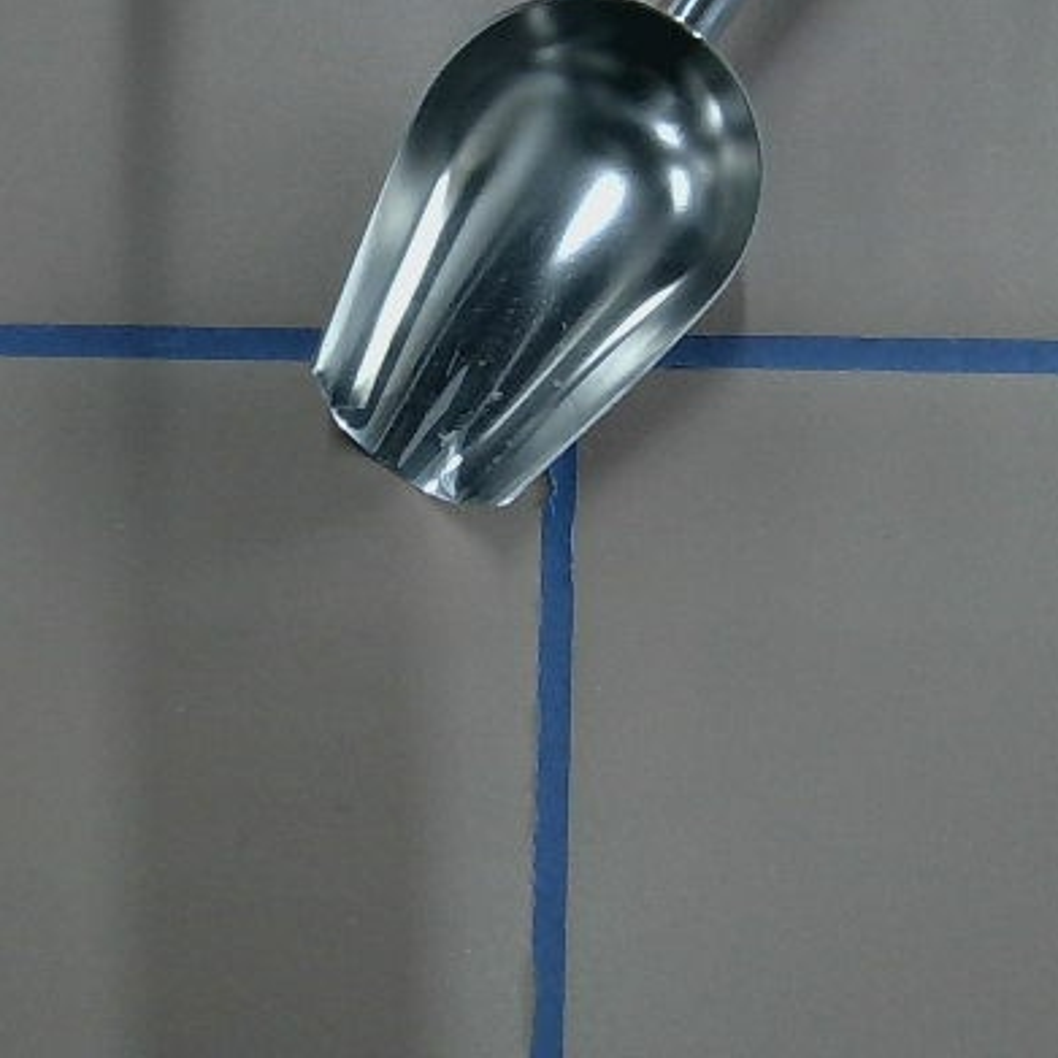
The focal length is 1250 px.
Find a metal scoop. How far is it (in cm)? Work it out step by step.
Pixel: (539, 261)
Edge pixels: (466, 46), (761, 167)
Span in the image = √((761 − 466)² + (167 − 46)²) = 319 px
Physical span ≈ 8.5 cm
Depth = focal length × physical span / span in the image = 1250 × 8.5 / 319 = 33.3 cm
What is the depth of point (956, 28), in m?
0.367
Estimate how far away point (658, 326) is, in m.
0.340
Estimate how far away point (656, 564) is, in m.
0.367
